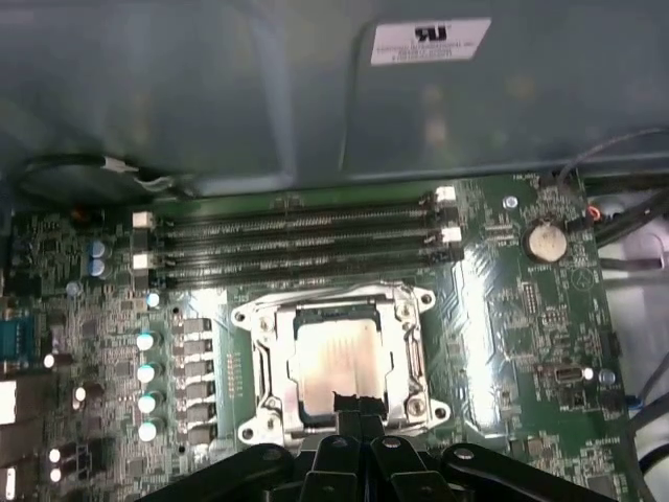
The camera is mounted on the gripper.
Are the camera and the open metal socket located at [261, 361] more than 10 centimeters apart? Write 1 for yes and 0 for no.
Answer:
1
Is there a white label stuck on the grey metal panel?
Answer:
Yes, there is.
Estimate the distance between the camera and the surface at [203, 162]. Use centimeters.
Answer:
18.3 centimeters
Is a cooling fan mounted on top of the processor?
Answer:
No, the top of the processor has no fan on it.
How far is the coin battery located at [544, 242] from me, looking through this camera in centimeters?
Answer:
21.6 centimeters
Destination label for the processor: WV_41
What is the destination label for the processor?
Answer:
WV_41
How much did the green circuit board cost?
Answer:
I can't tell the circuit board's price from a photo.
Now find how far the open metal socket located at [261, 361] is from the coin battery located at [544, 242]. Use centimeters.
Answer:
15.7 centimeters
